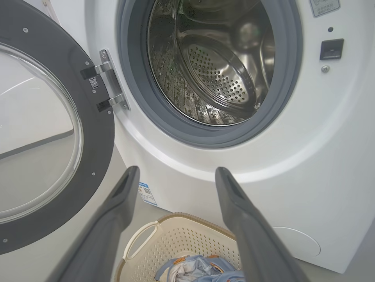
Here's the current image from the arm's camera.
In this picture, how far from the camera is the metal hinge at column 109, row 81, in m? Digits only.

0.416

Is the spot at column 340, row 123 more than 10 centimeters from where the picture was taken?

Yep.

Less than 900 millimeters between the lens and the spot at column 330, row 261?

Yep.

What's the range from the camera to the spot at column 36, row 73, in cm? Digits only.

32.3

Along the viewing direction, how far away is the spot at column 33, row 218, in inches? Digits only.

15.2

